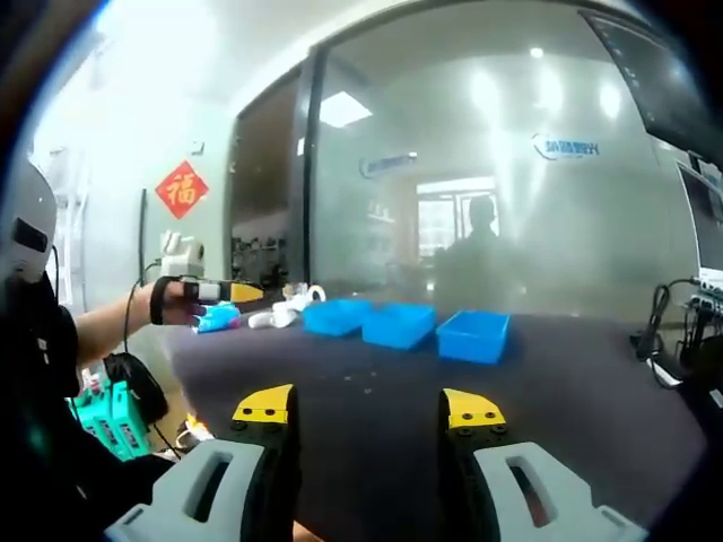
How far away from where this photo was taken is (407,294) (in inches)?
32.84

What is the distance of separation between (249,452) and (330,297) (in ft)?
3.244

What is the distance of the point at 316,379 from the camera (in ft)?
1.080

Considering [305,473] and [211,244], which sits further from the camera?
[211,244]

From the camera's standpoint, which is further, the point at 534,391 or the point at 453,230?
the point at 453,230

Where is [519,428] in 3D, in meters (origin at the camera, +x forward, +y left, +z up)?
(0.182, -0.154, -0.158)

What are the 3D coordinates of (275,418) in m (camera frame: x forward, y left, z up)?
(0.072, 0.036, -0.051)

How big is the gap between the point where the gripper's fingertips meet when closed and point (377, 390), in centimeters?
19.8

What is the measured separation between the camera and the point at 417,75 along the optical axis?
26.85 inches

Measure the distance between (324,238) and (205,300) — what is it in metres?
0.763

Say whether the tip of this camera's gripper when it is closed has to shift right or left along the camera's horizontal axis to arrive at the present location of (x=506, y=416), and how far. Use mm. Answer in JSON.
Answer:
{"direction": "right", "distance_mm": 139}

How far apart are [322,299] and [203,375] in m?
0.697

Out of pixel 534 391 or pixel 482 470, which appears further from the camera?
pixel 534 391

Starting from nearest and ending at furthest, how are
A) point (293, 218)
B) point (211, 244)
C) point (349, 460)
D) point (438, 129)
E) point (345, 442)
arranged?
point (349, 460), point (345, 442), point (438, 129), point (293, 218), point (211, 244)

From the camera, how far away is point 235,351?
0.415 meters

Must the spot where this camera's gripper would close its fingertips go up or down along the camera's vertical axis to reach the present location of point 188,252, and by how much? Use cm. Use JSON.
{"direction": "up", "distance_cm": 9.6}

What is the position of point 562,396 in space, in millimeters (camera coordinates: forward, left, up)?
(210, -243, -152)

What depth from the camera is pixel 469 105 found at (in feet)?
2.011

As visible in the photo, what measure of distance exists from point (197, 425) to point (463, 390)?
1.118 feet

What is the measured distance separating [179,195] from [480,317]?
188.3 cm

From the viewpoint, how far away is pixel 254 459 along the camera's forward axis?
4.9 centimetres

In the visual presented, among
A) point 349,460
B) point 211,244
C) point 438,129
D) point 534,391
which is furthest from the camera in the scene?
point 211,244

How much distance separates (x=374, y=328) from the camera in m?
0.474

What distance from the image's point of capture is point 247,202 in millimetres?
1420

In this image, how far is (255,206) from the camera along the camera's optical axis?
1.371 m

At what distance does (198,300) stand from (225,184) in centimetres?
166.1

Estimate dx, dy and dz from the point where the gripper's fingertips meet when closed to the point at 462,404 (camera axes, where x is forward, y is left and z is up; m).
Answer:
(-0.045, -0.024, 0.005)
